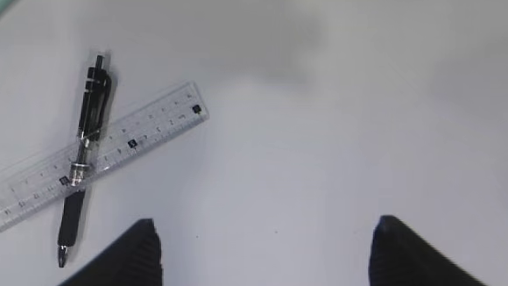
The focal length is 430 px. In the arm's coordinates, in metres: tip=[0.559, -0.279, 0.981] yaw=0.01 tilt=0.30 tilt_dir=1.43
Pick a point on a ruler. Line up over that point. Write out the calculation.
Ruler: at (95, 157)
Going straight down, the gripper lands at: (246, 141)
Offset right in the picture ≈ -0.104 m
Offset up in the picture ≈ -0.010 m
Picture right, in the arm's axes = (cos(yaw), sin(yaw)) = (cos(0.01), sin(0.01)) = (1.000, 0.010)
Picture up, in the arm's axes = (-sin(yaw), cos(yaw)) = (-0.010, 1.000)
Move = offset right × picture right + offset up × picture up = -0.104 × (1.000, 0.010) + (-0.010) × (-0.010, 1.000) = (-0.104, -0.011) m
Goal = tip + move = (0.559, -0.279) + (-0.104, -0.011) = (0.455, -0.290) m
Distance to move = √((-0.104)² + (-0.011)²) = 0.105 m
Already lined up (within 0.02 m)? 0.105 ≥ 0.02, so no
